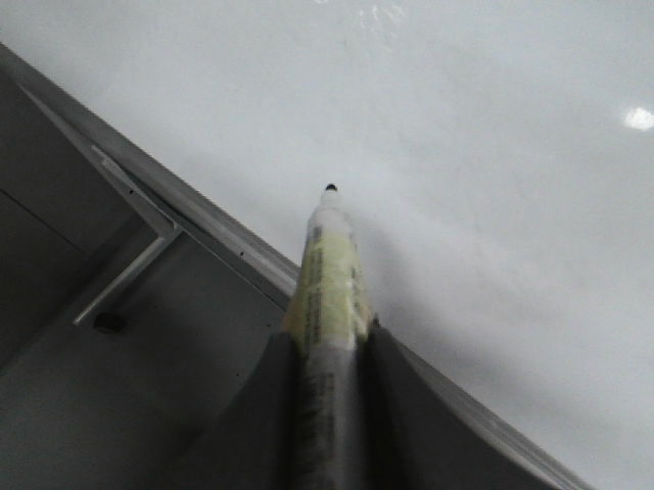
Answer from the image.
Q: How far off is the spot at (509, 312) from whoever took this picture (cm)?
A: 22.2cm
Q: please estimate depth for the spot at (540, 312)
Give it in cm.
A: 21.4cm
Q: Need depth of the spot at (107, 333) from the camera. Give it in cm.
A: 122.5cm
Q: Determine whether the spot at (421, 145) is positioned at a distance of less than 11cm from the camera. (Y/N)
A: N
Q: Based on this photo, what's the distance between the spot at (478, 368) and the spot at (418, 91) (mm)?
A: 131mm
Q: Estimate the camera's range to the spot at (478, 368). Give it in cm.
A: 23.9cm
